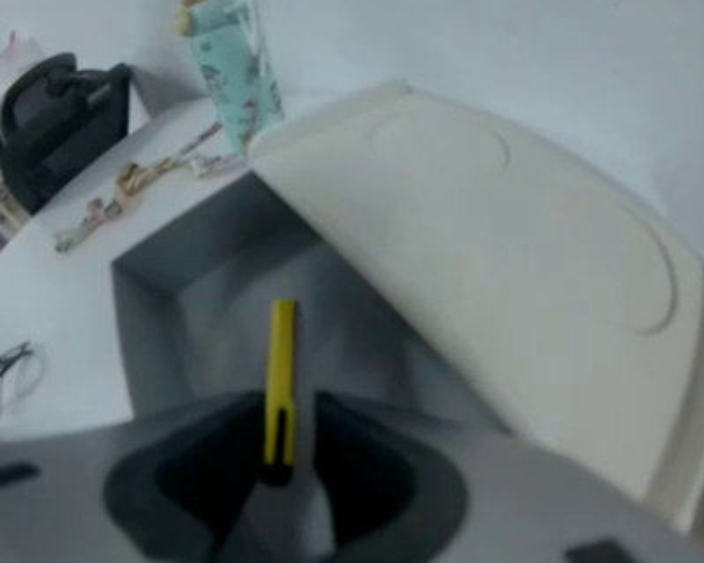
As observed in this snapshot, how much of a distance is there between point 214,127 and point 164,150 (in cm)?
9.0

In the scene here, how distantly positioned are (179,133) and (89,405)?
17.23 inches

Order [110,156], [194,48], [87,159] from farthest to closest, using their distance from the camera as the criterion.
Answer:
1. [87,159]
2. [110,156]
3. [194,48]

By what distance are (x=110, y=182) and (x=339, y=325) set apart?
428mm

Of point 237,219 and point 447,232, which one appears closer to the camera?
point 447,232

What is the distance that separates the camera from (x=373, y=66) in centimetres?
31.2

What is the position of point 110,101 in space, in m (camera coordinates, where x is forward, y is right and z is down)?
(0.406, -0.588, -0.465)

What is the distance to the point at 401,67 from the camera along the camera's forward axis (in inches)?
11.86

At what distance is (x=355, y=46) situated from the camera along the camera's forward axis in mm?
296

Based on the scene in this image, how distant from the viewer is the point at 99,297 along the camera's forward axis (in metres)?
0.174

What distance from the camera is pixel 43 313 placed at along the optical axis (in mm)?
160

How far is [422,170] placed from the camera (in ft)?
0.412

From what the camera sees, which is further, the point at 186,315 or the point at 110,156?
the point at 110,156

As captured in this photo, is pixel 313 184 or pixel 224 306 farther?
pixel 224 306

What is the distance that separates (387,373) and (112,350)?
0.200 m

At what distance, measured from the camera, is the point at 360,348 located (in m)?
0.142

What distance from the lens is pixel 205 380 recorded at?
0.420 feet

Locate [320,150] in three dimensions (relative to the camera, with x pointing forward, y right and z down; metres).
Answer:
(0.139, -0.016, -0.073)

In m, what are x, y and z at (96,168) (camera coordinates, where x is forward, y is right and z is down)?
(0.332, -0.479, -0.218)

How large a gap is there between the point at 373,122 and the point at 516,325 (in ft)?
0.453

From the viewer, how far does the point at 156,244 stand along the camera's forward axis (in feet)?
0.416

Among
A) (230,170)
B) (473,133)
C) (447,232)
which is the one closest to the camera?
(447,232)

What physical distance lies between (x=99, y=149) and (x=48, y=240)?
1.440 feet
